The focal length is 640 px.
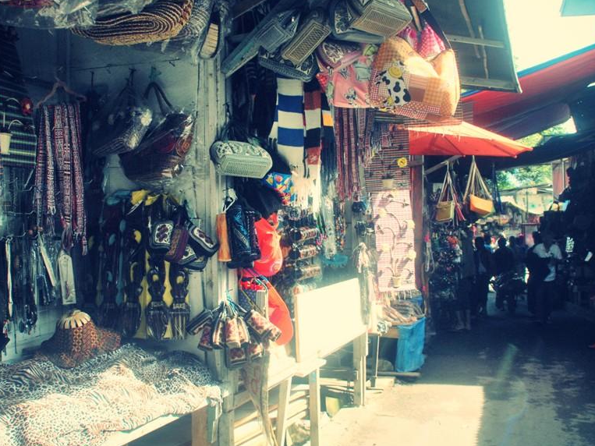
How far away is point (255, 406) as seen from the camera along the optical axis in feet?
17.6

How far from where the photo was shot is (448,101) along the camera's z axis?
5.17 meters

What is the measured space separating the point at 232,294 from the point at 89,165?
150cm

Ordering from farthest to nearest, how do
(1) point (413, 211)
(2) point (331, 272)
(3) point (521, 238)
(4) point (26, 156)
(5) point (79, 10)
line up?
(3) point (521, 238) → (1) point (413, 211) → (2) point (331, 272) → (4) point (26, 156) → (5) point (79, 10)

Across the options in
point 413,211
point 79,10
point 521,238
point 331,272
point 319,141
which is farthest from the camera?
point 521,238

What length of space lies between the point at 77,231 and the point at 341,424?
414 centimetres

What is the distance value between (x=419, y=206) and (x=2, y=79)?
22.8 ft

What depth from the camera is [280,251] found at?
5262mm

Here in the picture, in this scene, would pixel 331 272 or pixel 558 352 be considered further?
pixel 558 352

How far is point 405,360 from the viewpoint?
921cm

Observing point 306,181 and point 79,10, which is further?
point 306,181

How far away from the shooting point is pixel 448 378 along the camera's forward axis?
9194 mm

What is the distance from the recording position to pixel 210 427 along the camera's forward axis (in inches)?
185

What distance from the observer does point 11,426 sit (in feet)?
11.0

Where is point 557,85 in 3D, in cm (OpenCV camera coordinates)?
(374, -198, 921)

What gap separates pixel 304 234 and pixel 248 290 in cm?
120

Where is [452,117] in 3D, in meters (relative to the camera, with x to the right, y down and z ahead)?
(1.43, -0.98, 5.90)

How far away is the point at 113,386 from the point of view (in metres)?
4.09

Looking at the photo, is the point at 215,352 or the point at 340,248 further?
the point at 340,248

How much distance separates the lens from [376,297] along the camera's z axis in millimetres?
8423

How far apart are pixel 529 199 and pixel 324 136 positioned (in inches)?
946

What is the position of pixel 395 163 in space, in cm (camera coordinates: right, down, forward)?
(127, -77, 829)

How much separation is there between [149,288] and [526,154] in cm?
1171
